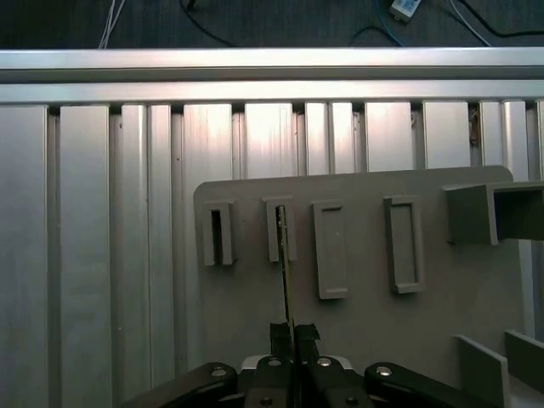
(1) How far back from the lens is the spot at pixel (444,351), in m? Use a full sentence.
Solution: Relative to the camera, the spot at pixel (444,351) sits at a depth of 0.212 m.
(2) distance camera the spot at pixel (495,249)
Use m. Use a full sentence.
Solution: The camera sees the spot at pixel (495,249) at a depth of 0.216 m.
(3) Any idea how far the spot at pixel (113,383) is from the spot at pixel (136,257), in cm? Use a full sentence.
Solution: The estimated distance from the spot at pixel (136,257) to the spot at pixel (113,383) is 8.1 cm.
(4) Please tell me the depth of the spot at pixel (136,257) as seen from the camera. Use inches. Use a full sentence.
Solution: From the lens, the spot at pixel (136,257) is about 8.5 in away.
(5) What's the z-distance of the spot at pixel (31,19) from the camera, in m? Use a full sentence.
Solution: The spot at pixel (31,19) sits 1.072 m from the camera.
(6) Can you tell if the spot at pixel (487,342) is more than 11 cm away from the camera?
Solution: yes
